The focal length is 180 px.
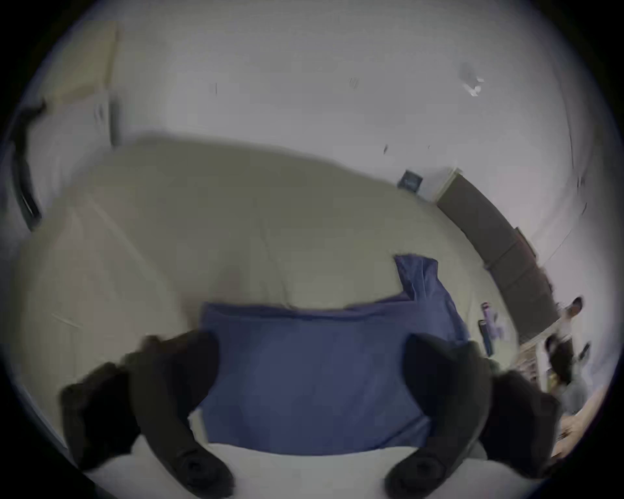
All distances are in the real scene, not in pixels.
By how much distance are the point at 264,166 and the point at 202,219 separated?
1.152 ft

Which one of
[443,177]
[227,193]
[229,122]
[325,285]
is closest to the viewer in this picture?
[325,285]

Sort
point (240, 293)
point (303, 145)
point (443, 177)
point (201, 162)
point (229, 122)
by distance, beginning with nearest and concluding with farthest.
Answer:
1. point (240, 293)
2. point (201, 162)
3. point (229, 122)
4. point (303, 145)
5. point (443, 177)

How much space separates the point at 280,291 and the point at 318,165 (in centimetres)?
67.6

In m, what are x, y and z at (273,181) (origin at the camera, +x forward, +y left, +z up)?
(0.536, 0.119, 0.214)

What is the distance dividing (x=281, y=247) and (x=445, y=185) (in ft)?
4.274

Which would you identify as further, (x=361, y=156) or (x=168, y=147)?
(x=361, y=156)

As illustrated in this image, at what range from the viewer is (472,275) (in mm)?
652

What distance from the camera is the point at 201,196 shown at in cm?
37.6

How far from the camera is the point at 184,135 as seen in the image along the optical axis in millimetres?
620

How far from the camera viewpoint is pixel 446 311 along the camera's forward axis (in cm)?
42.2

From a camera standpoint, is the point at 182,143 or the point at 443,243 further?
the point at 443,243

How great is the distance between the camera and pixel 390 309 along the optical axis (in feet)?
1.185

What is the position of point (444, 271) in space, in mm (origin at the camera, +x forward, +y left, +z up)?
(577, -496, -81)

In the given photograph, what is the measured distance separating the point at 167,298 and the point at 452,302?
0.706 meters

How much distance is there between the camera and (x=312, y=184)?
61.3cm

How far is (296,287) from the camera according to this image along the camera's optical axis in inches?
12.54

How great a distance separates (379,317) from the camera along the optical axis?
0.339 m

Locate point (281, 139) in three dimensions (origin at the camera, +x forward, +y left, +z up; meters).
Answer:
(0.815, 0.156, 0.559)

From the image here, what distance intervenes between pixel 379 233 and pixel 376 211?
0.467 ft

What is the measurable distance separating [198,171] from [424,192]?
1.393 meters

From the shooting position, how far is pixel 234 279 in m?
0.280

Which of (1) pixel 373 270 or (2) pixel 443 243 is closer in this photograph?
(1) pixel 373 270
